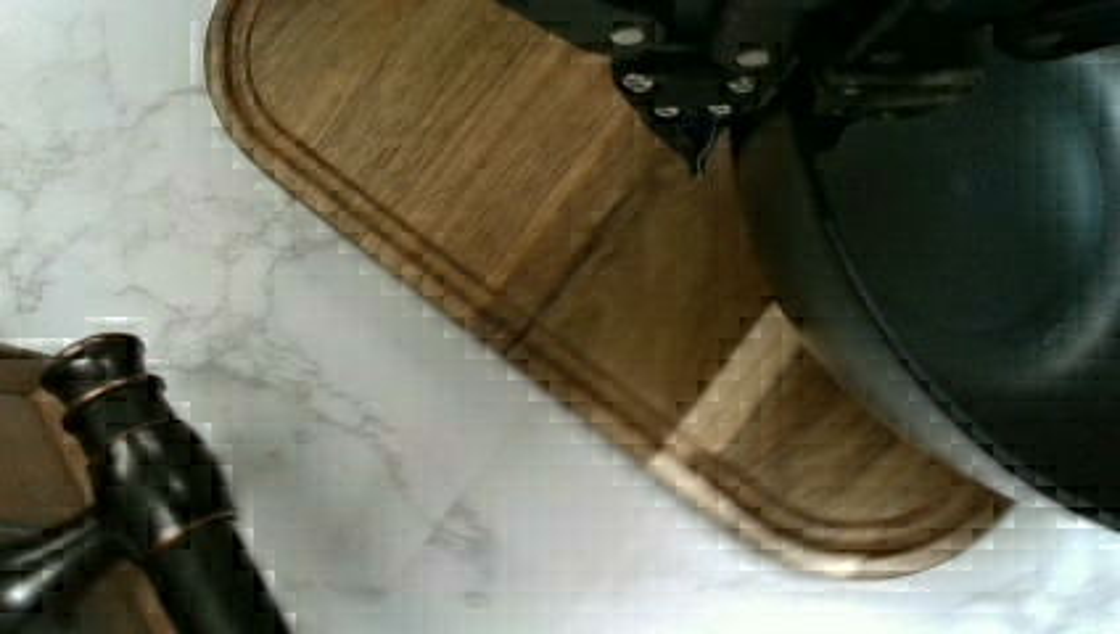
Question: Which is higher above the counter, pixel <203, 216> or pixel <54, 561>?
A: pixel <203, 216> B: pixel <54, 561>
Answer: B

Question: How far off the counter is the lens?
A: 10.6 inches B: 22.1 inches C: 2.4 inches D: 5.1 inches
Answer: A

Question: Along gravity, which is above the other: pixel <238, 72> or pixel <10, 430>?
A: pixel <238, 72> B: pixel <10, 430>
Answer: B

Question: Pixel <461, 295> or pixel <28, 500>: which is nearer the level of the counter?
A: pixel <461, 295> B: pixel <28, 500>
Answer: A

